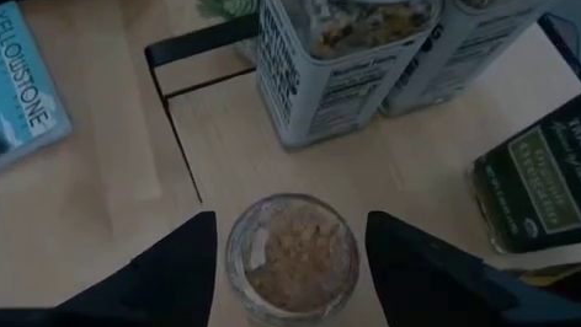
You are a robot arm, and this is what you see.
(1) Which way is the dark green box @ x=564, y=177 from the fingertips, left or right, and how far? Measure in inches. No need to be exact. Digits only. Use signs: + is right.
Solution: 3
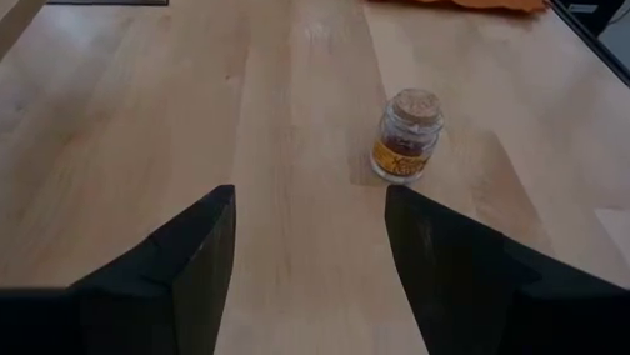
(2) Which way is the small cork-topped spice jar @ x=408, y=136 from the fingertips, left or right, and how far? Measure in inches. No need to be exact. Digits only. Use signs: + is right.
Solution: 3
